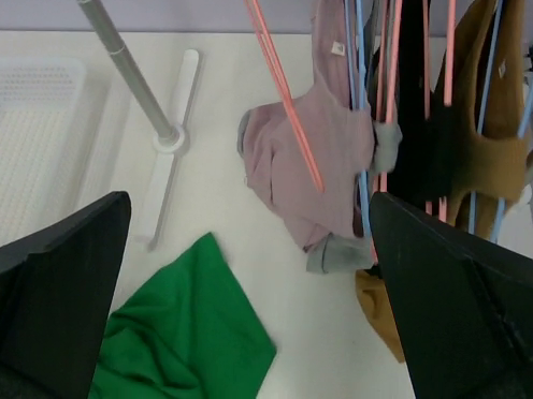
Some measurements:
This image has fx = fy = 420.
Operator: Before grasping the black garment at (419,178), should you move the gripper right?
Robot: Yes
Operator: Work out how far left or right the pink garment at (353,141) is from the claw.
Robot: Right by 7.3 cm
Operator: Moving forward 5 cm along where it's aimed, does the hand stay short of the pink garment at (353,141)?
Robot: Yes
